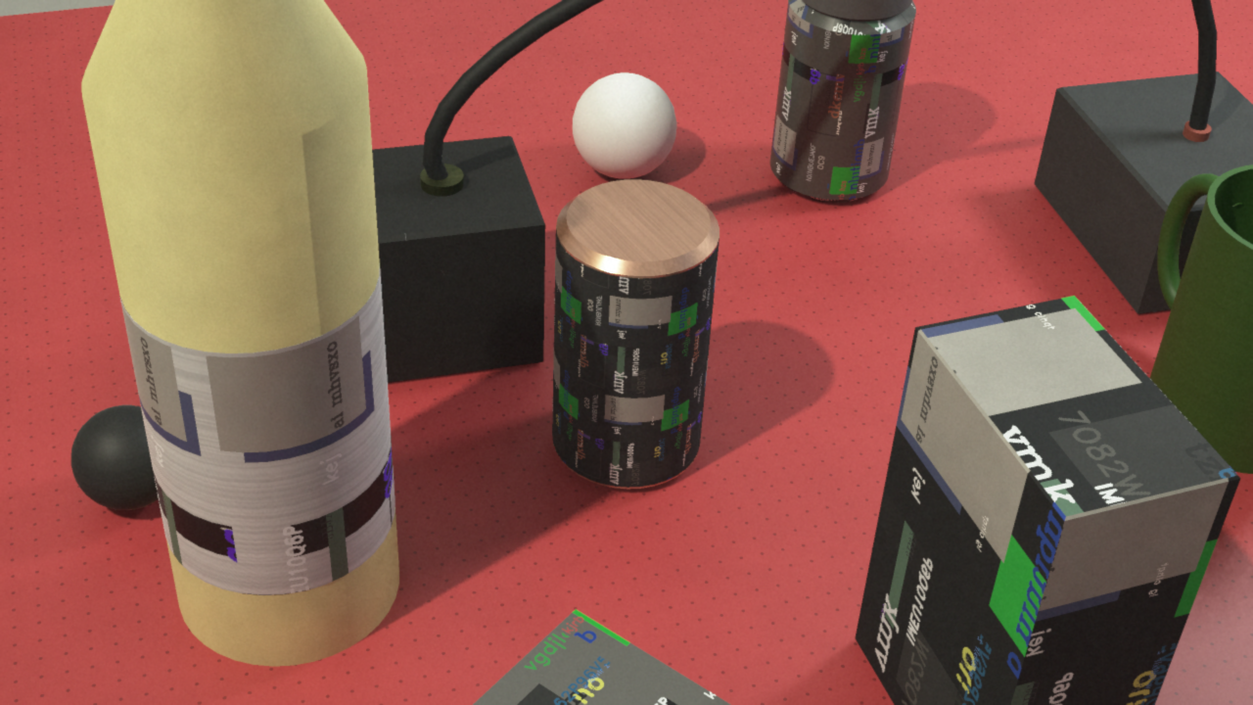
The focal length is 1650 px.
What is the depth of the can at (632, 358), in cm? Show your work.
Actual size ≈ 13.3 cm
Edge pixels: (627, 489), (639, 180)
Size in pixels = √((639 − 627)² + (489 − 180)²) = 309 px
Distance = focal length × actual size / size in pixels = 1650 × 13.3 / 309 = 71.0 cm
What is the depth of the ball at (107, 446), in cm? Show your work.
Actual size ≈ 4.1 cm
Edge pixels: (101, 411), (120, 509)
Size in pixels = √((120 − 101)² + (509 − 411)²) = 100 px
Distance = focal length × actual size / size in pixels = 1650 × 4.1 / 100 = 67.6 cm
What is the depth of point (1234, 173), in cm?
72.6
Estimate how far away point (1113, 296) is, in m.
0.843
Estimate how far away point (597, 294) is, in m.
0.651
